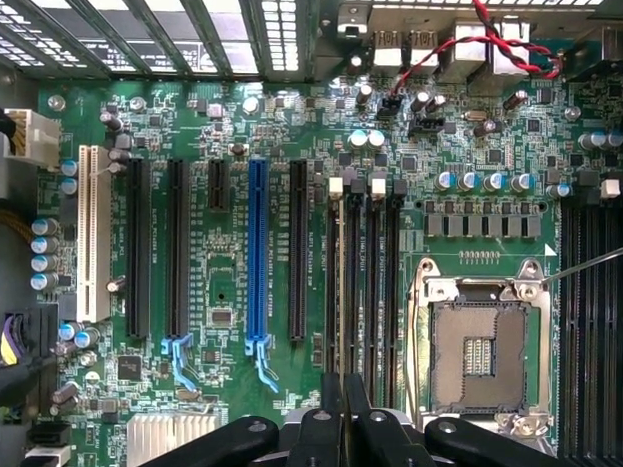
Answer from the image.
More than 400 mm between the camera and the ram located at (340, 283)? Answer yes or no.
No
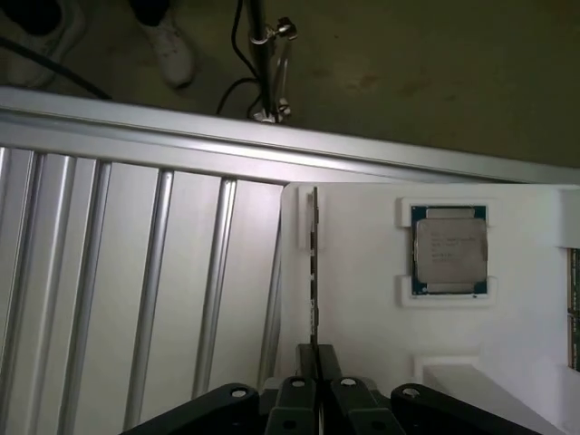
More than 50 mm between the camera and pixel (275, 392)? Answer yes or no.
Yes
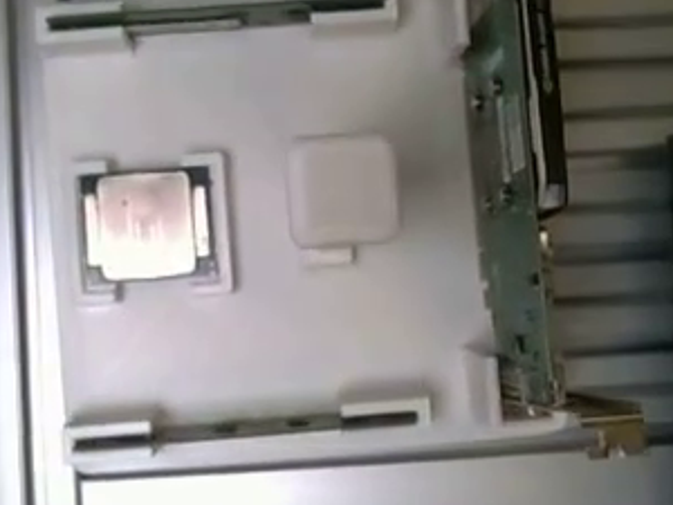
More than 600 mm between the camera and the square silver processor chip located at (149, 225)? Answer yes or no.
No
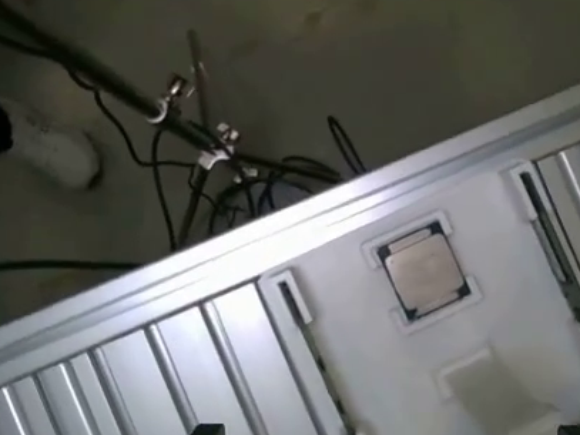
More than 820 mm between the camera and the square silver processor located at (423, 271)? Answer yes or no.
No
